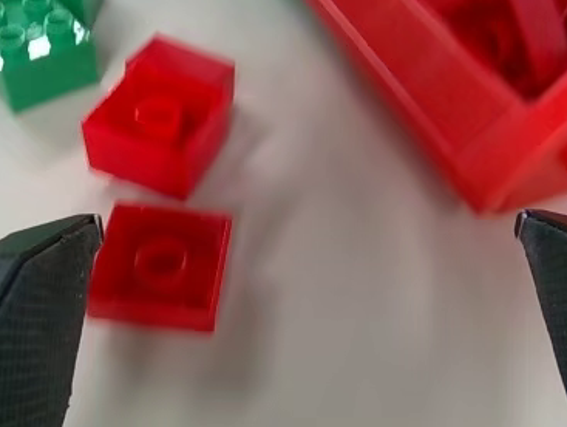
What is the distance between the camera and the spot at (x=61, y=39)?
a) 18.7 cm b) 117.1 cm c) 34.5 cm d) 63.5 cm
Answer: a)
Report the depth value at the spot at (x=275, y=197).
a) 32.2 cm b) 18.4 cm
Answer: b)
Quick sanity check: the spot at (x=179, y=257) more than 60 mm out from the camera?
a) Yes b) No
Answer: a)
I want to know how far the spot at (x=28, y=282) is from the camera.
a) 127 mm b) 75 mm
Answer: b)
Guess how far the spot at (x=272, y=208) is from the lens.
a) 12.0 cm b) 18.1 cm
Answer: b)
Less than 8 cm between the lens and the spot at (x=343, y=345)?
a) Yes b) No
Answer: b)
